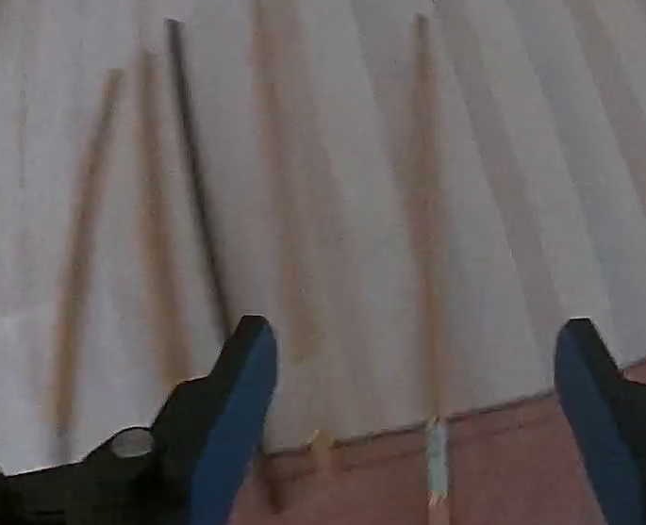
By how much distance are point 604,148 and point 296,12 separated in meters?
0.16

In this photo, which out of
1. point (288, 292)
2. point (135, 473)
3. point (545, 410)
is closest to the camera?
point (135, 473)

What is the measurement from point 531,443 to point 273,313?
122mm

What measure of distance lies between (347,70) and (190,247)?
0.363 feet

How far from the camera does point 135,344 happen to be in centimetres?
26.6

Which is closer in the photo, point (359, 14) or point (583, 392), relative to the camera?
point (583, 392)

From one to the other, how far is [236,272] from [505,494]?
150 mm

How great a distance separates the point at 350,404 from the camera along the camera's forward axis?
0.798 ft

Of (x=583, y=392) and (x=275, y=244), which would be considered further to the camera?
(x=275, y=244)

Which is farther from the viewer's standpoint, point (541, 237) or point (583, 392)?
point (541, 237)

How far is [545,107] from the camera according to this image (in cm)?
24.4

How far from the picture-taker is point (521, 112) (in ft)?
0.81

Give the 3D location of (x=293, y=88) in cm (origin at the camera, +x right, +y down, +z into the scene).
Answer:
(-1.5, -8.2, 26.9)

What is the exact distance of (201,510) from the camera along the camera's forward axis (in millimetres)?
78

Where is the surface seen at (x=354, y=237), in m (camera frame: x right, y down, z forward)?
(0.013, -0.011, 0.253)

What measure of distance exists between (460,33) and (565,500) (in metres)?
0.22

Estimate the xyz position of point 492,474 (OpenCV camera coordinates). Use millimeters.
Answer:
(67, 91, 227)

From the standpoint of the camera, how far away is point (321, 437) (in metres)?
0.24

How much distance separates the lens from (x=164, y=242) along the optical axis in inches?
10.64

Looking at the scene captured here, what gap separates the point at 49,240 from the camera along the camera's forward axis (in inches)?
11.21

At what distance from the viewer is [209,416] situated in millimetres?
90

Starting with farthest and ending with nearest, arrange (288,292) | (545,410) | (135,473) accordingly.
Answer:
(288,292), (545,410), (135,473)
